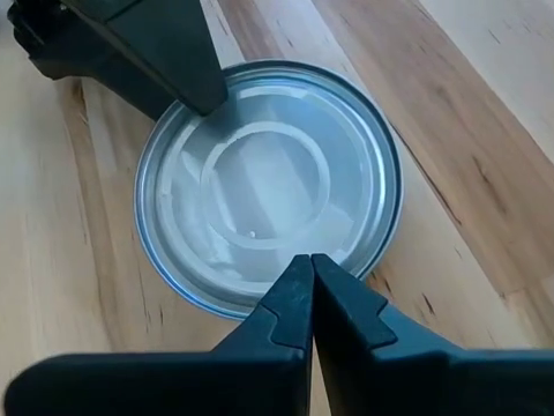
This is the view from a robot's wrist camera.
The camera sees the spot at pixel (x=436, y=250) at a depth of 16.3 centimetres.
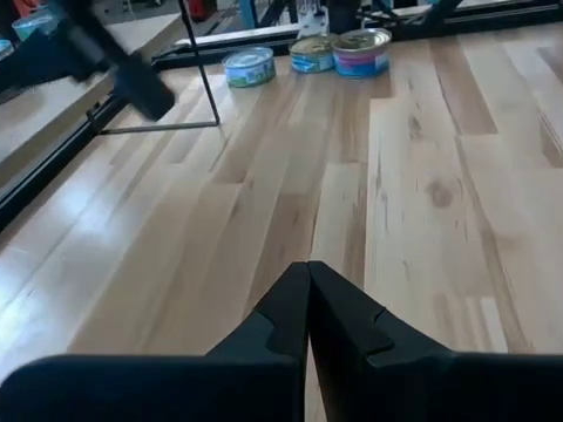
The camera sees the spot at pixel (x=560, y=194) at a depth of 32.0 centimetres.
